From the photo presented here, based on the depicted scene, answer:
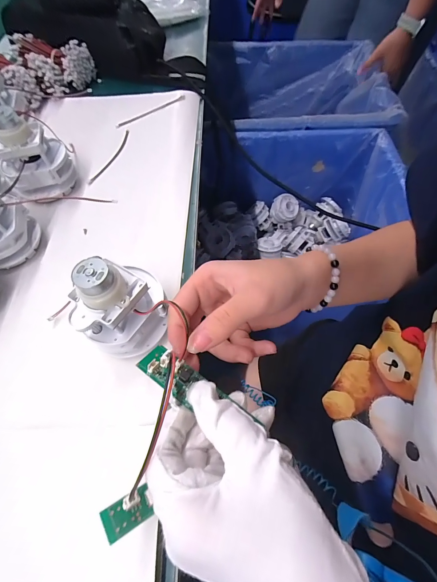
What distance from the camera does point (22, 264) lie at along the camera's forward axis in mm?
291

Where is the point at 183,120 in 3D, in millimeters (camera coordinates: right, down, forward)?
(-52, -252, 431)

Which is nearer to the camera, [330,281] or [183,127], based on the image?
[330,281]

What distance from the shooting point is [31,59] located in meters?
0.413

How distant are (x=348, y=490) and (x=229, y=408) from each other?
0.219 m

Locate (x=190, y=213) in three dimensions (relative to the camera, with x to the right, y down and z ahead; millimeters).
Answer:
(-31, -85, 320)

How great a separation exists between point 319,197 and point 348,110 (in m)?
0.289

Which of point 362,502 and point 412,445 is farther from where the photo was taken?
point 362,502

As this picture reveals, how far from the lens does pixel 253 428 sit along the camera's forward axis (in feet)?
0.464

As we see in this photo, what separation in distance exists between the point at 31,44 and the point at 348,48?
88.5 centimetres

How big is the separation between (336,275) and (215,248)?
503 millimetres

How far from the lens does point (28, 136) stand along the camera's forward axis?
29.7 cm

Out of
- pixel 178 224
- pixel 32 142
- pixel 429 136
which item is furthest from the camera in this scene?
pixel 429 136

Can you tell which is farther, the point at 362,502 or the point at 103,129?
the point at 103,129

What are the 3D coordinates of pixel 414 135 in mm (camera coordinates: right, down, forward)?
(945, -749, 1419)

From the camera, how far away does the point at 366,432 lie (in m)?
0.282

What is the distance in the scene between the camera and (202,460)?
15.1 centimetres

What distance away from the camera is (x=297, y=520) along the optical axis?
0.386ft

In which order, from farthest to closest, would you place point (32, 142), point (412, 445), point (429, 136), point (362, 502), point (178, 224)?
point (429, 136), point (178, 224), point (32, 142), point (362, 502), point (412, 445)

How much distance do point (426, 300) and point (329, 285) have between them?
0.086 m

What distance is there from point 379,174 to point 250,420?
27.36 inches

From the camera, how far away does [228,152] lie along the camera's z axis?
70.2 centimetres

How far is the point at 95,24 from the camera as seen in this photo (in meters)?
0.430
